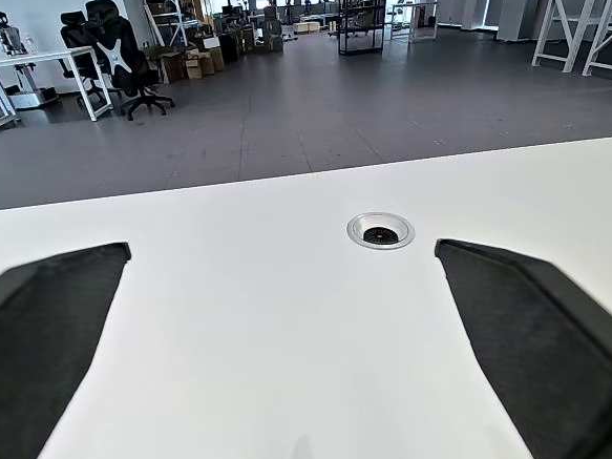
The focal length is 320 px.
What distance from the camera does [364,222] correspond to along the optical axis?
0.349m

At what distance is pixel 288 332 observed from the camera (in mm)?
232

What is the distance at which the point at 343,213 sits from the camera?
1.214 feet

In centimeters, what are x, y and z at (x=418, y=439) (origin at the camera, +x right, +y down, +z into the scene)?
(5.9, 11.0, 16.2)

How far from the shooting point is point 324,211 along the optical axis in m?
0.378

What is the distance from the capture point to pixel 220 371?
0.210 m

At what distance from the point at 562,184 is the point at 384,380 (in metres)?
0.349

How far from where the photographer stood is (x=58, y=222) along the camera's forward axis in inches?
16.59

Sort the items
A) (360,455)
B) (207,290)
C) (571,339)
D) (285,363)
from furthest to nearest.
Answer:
(207,290) > (285,363) > (360,455) > (571,339)

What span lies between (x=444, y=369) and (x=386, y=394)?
41mm

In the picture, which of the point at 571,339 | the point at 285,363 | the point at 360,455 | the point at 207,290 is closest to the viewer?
the point at 571,339

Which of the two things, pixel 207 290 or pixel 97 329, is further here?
pixel 207 290

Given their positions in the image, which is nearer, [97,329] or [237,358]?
[97,329]

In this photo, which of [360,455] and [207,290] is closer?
[360,455]

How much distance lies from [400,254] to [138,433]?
0.782 feet

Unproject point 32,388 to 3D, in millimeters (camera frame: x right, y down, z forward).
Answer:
(-53, 31, 60)

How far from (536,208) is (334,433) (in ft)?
1.045

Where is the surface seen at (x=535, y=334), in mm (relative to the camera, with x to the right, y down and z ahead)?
(44, 20, 60)

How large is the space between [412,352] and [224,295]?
0.516 feet

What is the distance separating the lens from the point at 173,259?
32.4 cm

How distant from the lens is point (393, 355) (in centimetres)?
20.6

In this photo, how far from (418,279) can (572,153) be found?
36.6cm

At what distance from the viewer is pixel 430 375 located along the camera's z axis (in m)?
0.191
